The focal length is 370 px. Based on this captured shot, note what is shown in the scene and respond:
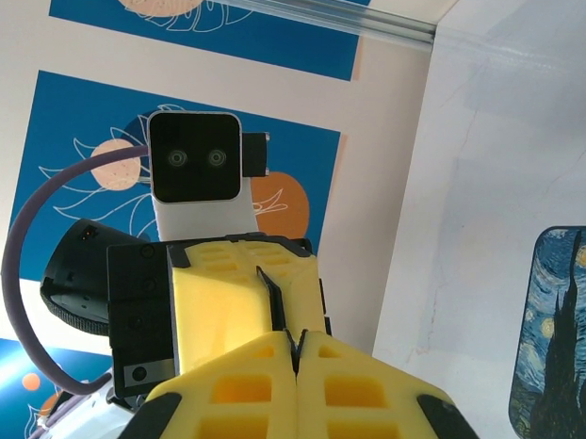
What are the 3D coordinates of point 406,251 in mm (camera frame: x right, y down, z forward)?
(195, 54, 636)

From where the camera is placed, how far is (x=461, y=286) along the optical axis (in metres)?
0.446

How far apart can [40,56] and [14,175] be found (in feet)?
0.782

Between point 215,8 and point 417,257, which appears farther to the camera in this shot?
point 215,8

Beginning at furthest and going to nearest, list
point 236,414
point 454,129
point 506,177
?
point 454,129, point 506,177, point 236,414

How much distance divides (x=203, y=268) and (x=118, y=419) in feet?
0.865

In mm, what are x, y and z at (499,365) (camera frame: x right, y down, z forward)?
(199, 141, 352)

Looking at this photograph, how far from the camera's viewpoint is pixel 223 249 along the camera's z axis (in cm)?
14.5

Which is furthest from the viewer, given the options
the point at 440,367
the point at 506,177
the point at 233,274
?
the point at 440,367

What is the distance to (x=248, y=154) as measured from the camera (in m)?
0.185

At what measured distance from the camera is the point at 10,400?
0.743 meters

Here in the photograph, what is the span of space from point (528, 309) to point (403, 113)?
615mm

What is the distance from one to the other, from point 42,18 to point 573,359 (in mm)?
948

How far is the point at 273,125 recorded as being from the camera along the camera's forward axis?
29.73 inches

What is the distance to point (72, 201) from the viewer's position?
2.391 ft

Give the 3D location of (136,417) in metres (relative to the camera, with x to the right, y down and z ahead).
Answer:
(-0.025, 0.031, 0.057)

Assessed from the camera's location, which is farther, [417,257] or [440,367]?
[417,257]

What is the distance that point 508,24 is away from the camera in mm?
452

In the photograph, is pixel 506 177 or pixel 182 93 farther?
pixel 182 93

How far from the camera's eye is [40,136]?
0.722 m

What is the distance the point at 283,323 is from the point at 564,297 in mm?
189

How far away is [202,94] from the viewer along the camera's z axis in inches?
29.29

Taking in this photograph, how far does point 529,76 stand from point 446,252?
229 millimetres
